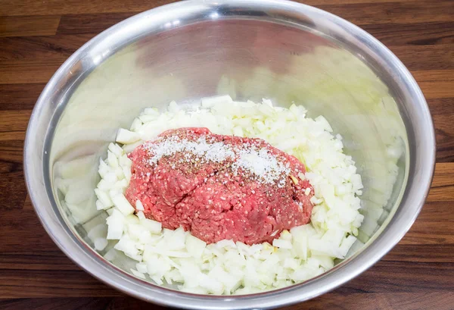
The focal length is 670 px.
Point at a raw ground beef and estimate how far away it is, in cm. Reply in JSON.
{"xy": [219, 186], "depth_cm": 48.6}
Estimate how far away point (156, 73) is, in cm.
55.6
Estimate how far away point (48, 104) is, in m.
0.481
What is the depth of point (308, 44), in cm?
53.0
